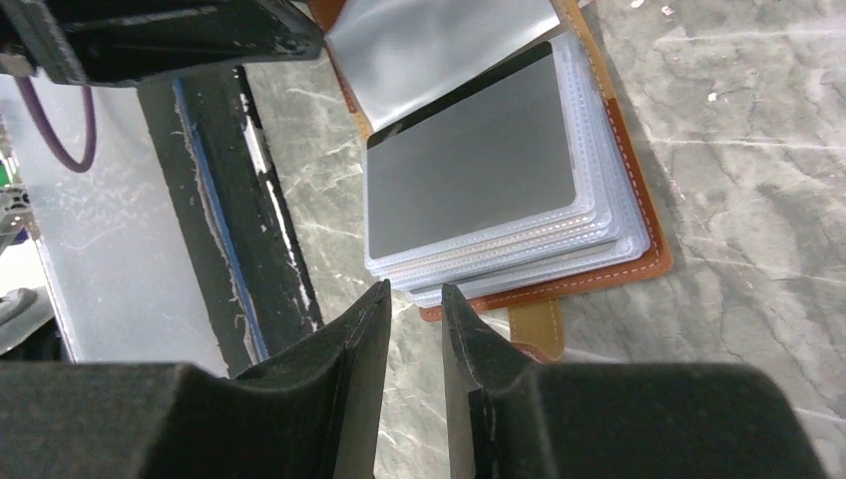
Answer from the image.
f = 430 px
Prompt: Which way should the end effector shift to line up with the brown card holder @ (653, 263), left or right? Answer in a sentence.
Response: With respect to the fingers, the brown card holder is located on the right.

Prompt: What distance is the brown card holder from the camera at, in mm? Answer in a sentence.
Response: The camera's distance to the brown card holder comes out to 135 millimetres.

